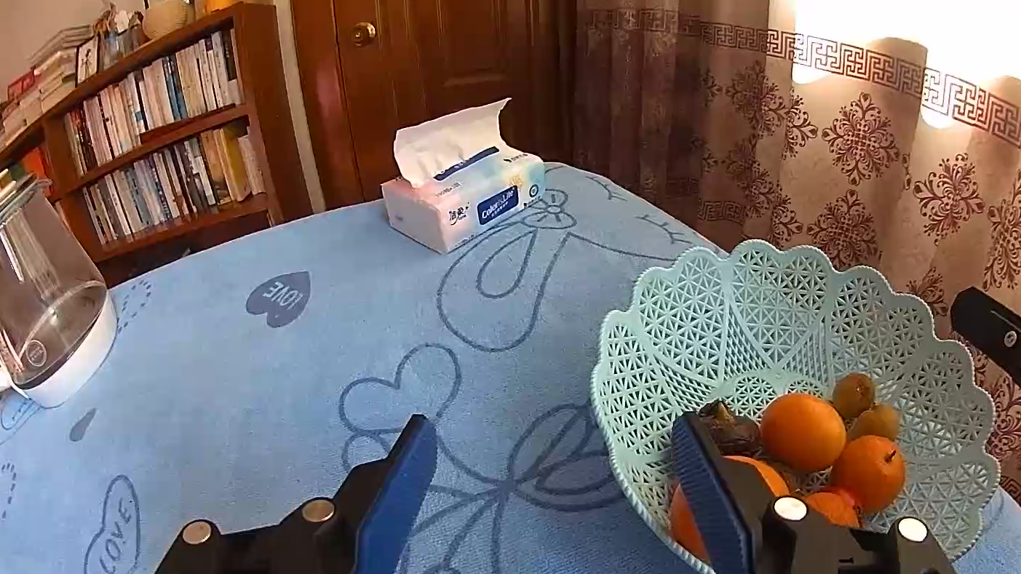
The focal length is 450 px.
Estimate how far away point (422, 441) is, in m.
0.105
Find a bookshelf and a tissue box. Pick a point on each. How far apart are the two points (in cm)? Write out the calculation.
Bookshelf: pixel (265, 111), depth: about 89.0 cm
Tissue box: pixel (495, 184), depth: about 37.4 cm
Difference in the image plane: about 78.6 cm
Depth difference = 89.0 - 37.4 = 51.6 cm
Distance = sqrt(difference in the image plane^2 + depth difference^2) = sqrt(78.6^2 + 51.6^2) = 94.0 cm
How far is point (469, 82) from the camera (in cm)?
115.3
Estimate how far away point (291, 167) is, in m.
1.066
